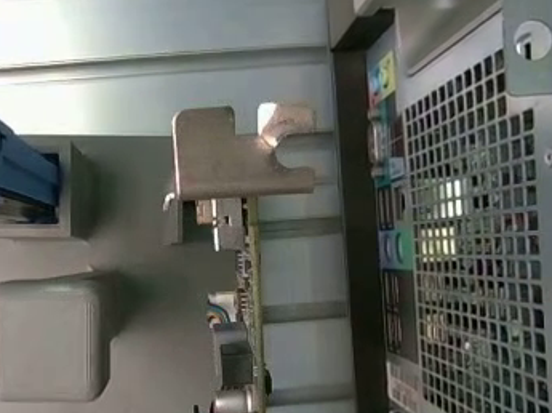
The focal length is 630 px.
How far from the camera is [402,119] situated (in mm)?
254

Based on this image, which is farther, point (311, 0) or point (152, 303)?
point (311, 0)

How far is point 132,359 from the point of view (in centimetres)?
28.0

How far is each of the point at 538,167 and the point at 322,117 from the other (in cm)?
15.0

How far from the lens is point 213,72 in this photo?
0.300 meters

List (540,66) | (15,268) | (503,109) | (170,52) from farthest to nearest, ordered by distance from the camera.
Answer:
(170,52)
(15,268)
(503,109)
(540,66)

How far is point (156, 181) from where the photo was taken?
28.7 centimetres

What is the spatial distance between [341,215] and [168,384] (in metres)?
0.110

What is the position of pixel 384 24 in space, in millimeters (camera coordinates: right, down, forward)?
(41, -70, 262)

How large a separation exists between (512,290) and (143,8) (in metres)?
0.207

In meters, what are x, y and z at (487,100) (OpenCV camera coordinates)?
(0.058, -0.029, 0.189)

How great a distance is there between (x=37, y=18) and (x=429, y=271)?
20.7cm

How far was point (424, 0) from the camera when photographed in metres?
0.247

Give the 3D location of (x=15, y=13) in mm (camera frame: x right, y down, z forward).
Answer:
(-121, -89, 290)

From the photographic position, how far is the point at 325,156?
304 millimetres

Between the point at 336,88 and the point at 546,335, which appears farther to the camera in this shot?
the point at 336,88

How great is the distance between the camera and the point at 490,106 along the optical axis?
189mm

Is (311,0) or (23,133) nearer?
(23,133)

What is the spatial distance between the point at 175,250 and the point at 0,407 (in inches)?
4.29

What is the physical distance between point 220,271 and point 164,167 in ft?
0.177

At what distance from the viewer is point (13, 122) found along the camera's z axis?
28.6cm

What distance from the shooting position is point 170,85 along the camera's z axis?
0.297 m

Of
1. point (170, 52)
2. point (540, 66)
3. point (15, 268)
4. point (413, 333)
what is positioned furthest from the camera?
point (170, 52)
